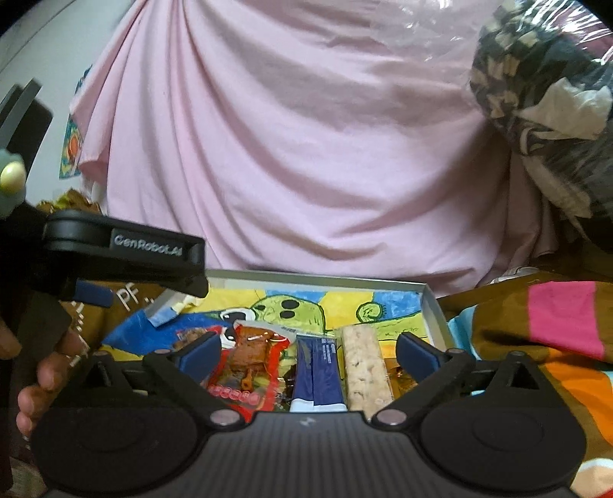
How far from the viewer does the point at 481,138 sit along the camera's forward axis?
1.245ft

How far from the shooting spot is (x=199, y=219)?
442 mm

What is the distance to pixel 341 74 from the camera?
39.8 cm

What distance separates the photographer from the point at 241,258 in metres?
0.440

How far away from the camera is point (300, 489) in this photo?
0.118 feet

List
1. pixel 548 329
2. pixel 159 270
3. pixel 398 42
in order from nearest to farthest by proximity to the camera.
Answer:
pixel 159 270, pixel 548 329, pixel 398 42

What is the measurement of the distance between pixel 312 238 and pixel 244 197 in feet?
0.408

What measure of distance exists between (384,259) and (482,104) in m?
0.266

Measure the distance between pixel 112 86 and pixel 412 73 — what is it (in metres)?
0.637

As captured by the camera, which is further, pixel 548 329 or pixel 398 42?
pixel 398 42

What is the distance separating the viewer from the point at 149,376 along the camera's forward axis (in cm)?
7.5

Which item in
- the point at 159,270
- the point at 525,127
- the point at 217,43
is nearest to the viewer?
the point at 159,270

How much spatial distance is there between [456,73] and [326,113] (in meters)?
0.252

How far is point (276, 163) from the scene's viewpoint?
42.9 centimetres

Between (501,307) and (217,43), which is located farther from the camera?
(217,43)

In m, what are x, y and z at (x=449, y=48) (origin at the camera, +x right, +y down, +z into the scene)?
(0.239, -0.370, 0.331)

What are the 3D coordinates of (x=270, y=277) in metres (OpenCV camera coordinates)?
(-0.057, 0.016, 0.413)

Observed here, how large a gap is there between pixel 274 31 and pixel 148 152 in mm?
338

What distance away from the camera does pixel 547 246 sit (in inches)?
13.42

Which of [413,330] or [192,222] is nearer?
[413,330]

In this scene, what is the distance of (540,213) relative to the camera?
0.354 meters

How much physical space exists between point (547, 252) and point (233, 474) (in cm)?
50.1

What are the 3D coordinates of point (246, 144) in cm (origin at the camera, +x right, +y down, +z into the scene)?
(-10.5, -20.5, 44.1)
